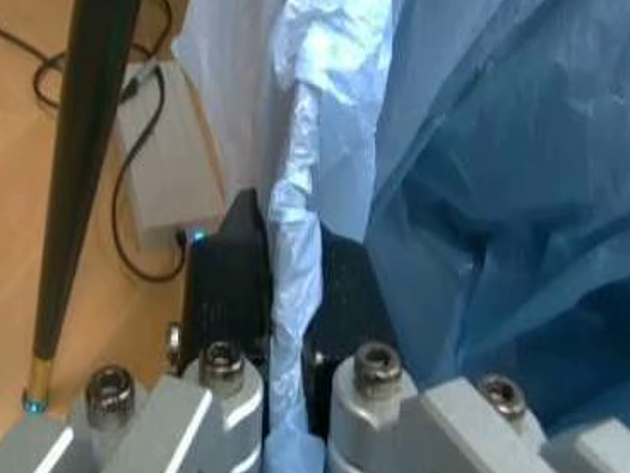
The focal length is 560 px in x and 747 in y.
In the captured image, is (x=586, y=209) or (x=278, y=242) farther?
(x=586, y=209)

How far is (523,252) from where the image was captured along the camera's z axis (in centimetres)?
21.5

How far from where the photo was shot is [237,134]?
0.14m

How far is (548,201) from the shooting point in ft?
0.67

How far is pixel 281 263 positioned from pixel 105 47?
327 millimetres

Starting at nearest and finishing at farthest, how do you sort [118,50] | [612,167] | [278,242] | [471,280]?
[278,242], [612,167], [471,280], [118,50]

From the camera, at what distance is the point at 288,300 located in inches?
3.99

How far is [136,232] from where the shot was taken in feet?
2.69

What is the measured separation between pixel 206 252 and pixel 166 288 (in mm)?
731

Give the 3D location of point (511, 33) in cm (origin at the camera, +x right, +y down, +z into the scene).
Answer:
(6.1, -4.8, 18.8)

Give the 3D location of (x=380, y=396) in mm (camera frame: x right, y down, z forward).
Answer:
(10, 19, 92)

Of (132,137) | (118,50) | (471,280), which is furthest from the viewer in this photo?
(132,137)

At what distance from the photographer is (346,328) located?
0.10 meters

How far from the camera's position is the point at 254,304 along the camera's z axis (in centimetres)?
10.2

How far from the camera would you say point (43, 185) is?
791 millimetres

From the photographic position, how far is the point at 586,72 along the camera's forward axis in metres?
0.19

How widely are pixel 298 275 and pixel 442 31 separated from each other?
0.323 feet

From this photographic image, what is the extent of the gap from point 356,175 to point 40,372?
1.979 ft

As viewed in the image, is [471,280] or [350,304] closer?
[350,304]

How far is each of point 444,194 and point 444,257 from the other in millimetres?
22

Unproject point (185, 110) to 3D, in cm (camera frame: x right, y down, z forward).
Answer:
(-21.7, -15.9, 91.3)

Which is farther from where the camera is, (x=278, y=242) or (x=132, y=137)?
(x=132, y=137)

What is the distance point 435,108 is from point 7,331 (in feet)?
2.21
